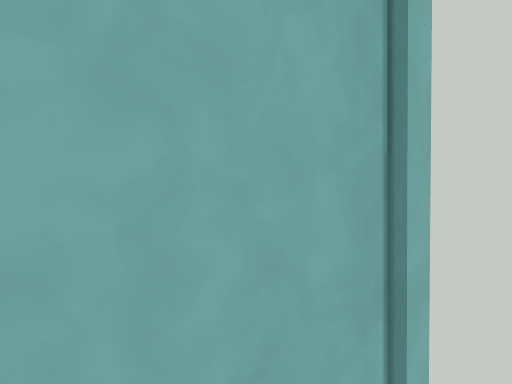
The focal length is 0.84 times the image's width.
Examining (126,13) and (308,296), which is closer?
(126,13)

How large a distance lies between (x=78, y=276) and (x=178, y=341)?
38.0 cm

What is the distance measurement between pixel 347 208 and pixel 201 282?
739mm

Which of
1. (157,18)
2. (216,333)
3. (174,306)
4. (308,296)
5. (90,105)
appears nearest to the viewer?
(90,105)

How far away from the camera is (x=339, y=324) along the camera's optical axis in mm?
1802

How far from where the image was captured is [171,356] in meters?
1.298

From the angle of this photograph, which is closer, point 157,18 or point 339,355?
point 157,18

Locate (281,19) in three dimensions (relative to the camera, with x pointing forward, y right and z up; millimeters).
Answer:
(1509, 89, 602)

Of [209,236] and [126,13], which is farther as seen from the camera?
[209,236]

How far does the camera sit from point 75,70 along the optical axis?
108.0cm

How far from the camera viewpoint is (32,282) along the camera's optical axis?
1042 mm

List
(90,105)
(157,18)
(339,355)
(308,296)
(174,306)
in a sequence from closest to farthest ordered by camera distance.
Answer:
1. (90,105)
2. (157,18)
3. (174,306)
4. (308,296)
5. (339,355)

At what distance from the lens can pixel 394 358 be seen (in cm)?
201.8

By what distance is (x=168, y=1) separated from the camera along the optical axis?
1231 mm

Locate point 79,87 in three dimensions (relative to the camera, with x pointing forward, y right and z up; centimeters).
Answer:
(108.8, -44.5, 26.3)

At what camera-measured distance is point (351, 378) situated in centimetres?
187.4

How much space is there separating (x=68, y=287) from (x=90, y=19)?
2.239 feet

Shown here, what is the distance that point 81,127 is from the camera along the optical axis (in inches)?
43.16

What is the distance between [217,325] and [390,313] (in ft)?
3.216

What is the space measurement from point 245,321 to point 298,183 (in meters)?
0.528

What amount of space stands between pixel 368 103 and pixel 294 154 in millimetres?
496

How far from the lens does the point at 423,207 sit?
1.992 metres

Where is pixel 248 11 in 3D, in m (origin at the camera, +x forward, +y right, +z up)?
(1.415, -0.025, 0.591)
